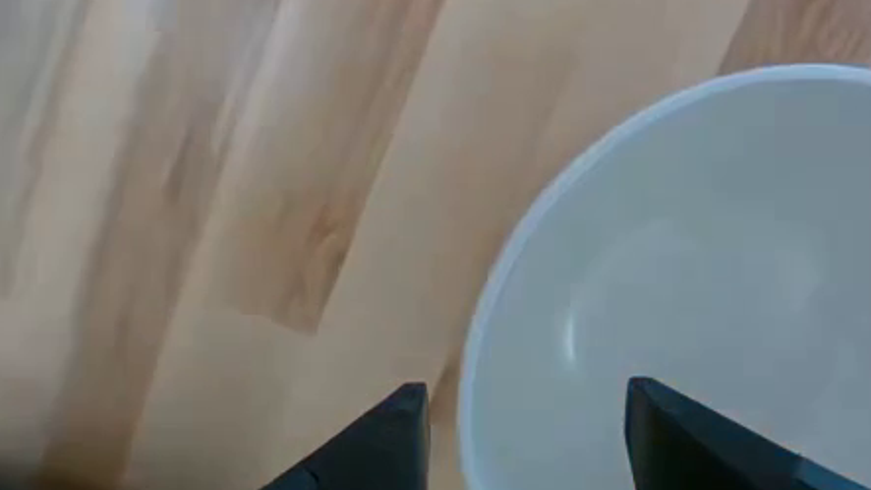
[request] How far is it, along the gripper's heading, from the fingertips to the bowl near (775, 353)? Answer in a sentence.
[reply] Depth-wise, along the approach, the bowl near (775, 353) lies in front of the fingers by 11.4 centimeters.
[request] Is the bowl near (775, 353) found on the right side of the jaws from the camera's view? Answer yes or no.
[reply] yes
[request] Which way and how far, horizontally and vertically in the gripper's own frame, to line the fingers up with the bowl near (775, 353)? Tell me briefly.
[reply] Go 10.2 centimeters to the right and 4.2 centimeters down.
